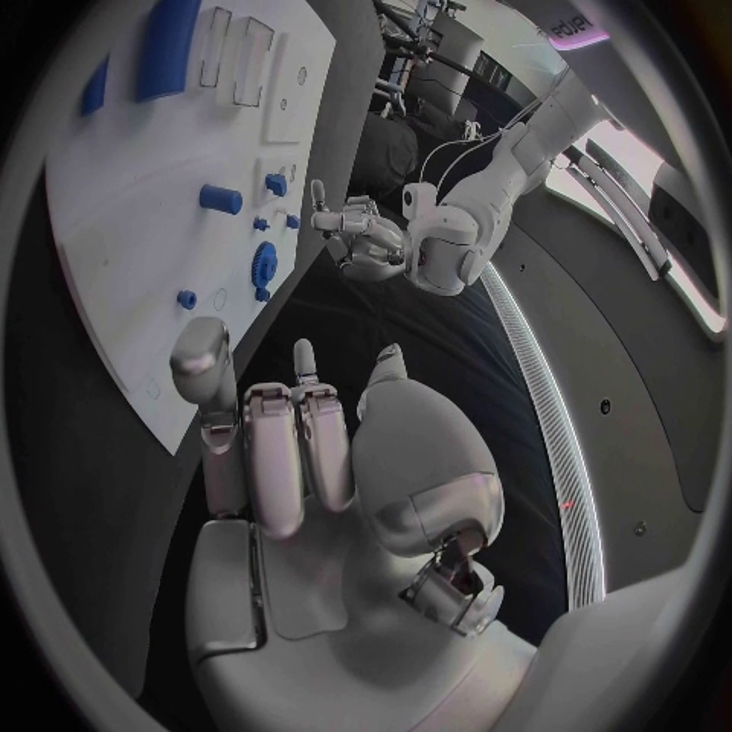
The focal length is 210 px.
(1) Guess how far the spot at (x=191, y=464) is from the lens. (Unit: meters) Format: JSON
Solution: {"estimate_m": 0.222}
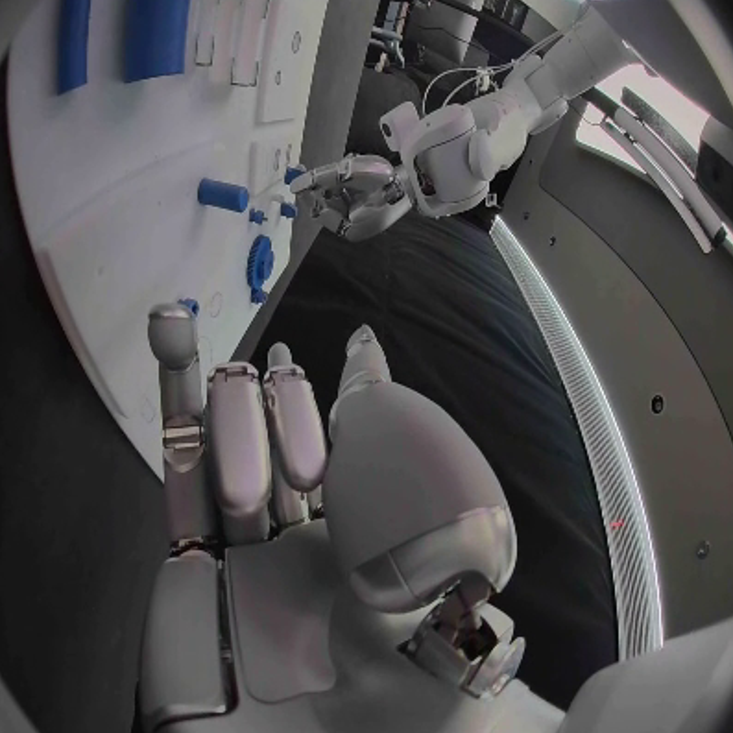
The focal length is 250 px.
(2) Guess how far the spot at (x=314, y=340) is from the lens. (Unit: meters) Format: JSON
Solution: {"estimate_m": 0.932}
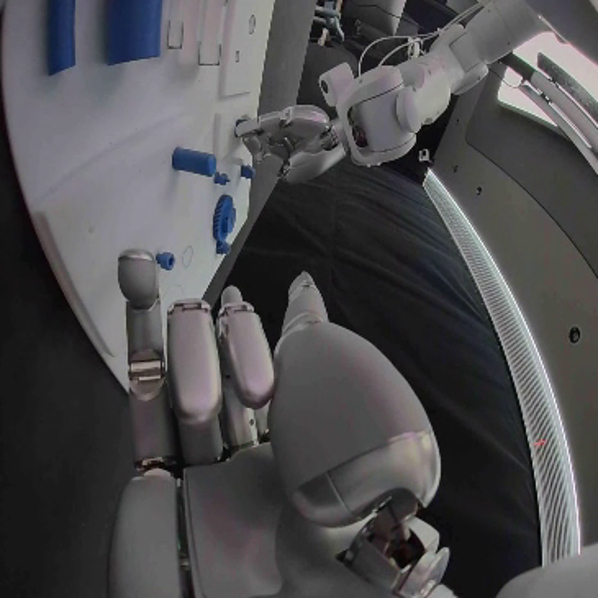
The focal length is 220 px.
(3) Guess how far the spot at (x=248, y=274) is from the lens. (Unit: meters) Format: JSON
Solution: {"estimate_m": 0.948}
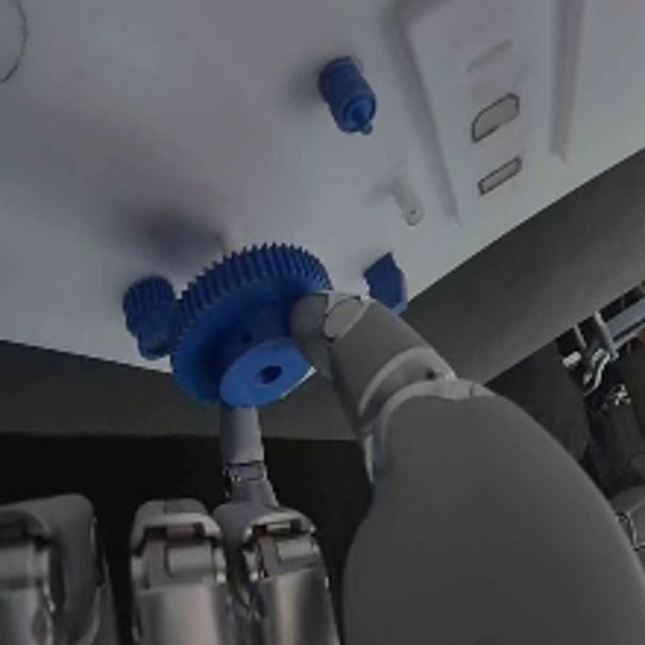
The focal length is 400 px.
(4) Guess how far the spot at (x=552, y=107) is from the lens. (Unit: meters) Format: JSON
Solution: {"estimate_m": 0.160}
